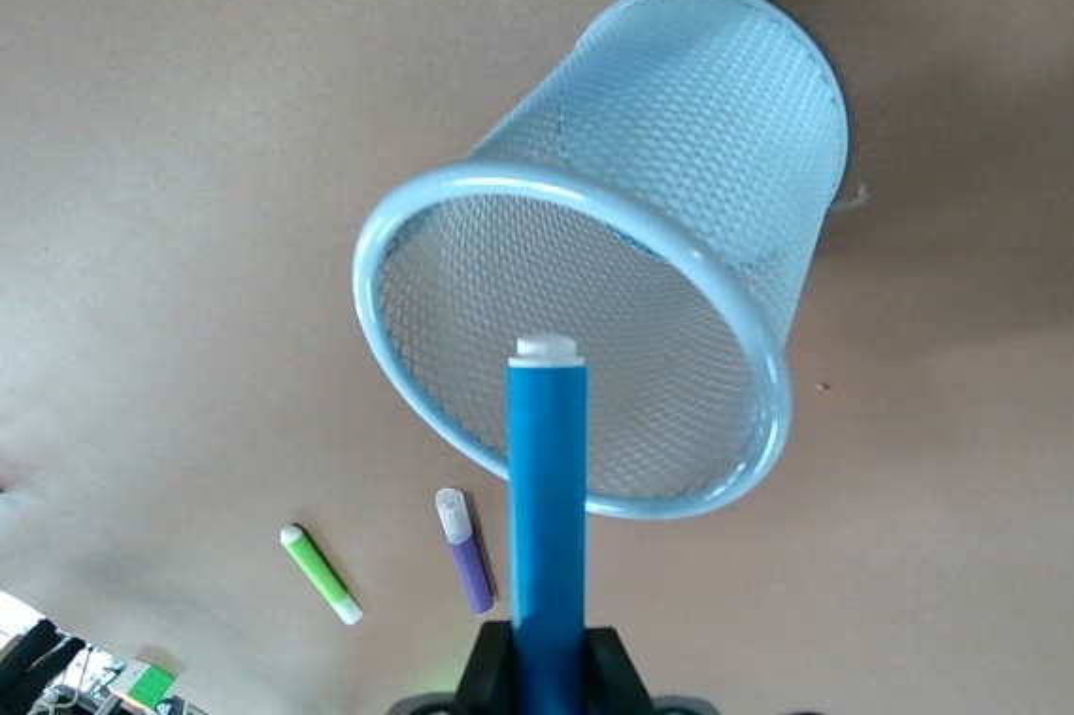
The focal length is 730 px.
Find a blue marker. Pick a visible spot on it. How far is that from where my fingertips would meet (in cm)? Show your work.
Where the fingertips would meet: pixel (560, 666), depth ≈ 16.4 cm
Blue marker: pixel (548, 374), depth ≈ 13.5 cm
Forward = object depth - fingertip depth = 13.5 - 16.4 = -2.9 cm
Right of the fingertips ≈ 0.0 cm
Down from the fingertips ≈ -6.5 cm
Total distance = √(forward² + right² + down²) = √((-2.9)² + 0.0² + (-6.5)²) = 7.1 cm
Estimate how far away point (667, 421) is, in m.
0.181
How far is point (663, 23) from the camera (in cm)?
16.1
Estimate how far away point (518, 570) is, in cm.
14.4
